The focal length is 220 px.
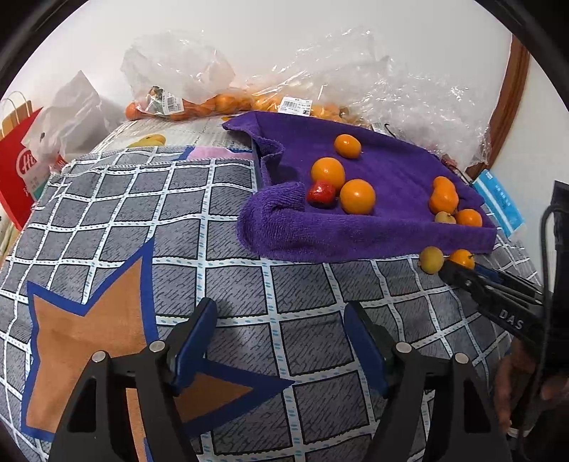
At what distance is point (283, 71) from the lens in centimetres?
29.9

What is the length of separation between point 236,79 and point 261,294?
0.433 metres

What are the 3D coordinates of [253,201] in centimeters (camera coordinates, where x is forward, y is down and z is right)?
(12.2, -2.6, -1.6)

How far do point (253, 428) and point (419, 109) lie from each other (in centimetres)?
48.3

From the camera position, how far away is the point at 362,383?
0.097m

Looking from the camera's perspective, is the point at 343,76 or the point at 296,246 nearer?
the point at 296,246

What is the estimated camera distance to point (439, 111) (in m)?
0.266

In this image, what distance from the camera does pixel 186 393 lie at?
0.269 feet

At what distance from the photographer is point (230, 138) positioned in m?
0.255

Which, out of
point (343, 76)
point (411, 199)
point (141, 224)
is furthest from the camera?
point (343, 76)

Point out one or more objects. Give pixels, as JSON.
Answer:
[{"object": "red paper bag", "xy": [18, 171]}]

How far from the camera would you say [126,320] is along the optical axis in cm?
9.8

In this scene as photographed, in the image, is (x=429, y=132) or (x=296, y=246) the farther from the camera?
(x=429, y=132)

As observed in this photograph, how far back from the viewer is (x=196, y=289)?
12.1 centimetres

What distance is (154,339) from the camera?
3.79 inches

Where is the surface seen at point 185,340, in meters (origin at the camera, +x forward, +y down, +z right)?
(0.075, 0.037, -0.038)

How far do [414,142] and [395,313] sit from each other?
380 millimetres

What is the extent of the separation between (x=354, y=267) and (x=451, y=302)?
0.106 m
